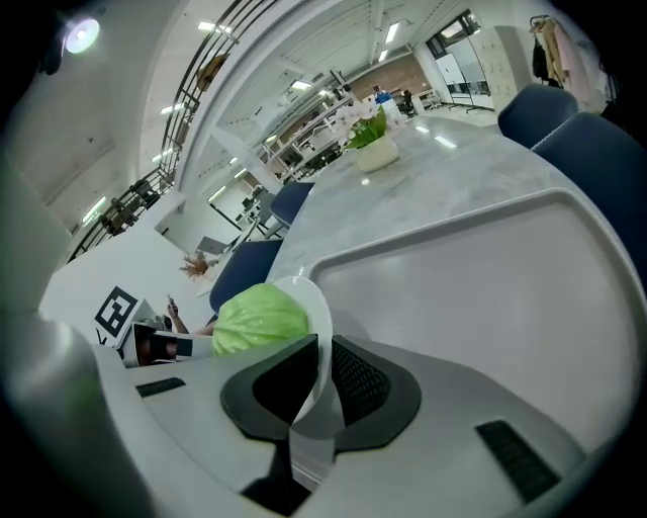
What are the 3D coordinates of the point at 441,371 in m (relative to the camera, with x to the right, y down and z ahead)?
(0.104, 0.094, 0.098)

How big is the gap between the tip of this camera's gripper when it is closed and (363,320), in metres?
0.078

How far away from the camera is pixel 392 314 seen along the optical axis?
0.145m

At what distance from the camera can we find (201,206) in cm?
383.1

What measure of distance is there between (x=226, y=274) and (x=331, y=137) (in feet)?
8.167

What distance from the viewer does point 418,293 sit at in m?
0.139

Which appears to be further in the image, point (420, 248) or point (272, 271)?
point (272, 271)

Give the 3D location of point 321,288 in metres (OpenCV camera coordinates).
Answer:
(-0.001, 0.038, 0.234)

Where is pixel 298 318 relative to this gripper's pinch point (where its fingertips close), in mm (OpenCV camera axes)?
(-13, -8, 18)

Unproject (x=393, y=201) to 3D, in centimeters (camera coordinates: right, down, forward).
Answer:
(13.8, -12.2, 26.9)

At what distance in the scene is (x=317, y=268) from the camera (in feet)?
0.810

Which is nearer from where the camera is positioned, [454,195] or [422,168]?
[454,195]

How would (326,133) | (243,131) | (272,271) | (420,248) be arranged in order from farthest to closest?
(243,131)
(326,133)
(272,271)
(420,248)

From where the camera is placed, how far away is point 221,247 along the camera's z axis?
1182 millimetres

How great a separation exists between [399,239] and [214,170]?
539.3 cm

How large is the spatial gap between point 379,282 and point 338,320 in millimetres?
69

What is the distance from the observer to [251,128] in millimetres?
2459

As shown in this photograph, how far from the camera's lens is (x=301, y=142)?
85.79 inches

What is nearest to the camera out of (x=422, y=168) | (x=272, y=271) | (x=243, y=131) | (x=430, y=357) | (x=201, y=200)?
(x=430, y=357)

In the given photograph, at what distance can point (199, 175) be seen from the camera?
10.107ft

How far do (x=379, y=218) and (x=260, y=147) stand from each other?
349.0 centimetres

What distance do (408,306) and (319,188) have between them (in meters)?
0.616

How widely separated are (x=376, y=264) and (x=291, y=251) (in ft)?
0.890

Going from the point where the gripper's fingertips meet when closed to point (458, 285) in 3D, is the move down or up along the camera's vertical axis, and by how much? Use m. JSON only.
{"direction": "up", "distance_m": 0.033}

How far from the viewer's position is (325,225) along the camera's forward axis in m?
0.383

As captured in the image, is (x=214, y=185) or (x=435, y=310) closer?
(x=435, y=310)

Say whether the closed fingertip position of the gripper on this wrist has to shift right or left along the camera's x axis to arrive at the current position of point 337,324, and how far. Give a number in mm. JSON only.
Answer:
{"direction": "right", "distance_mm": 25}
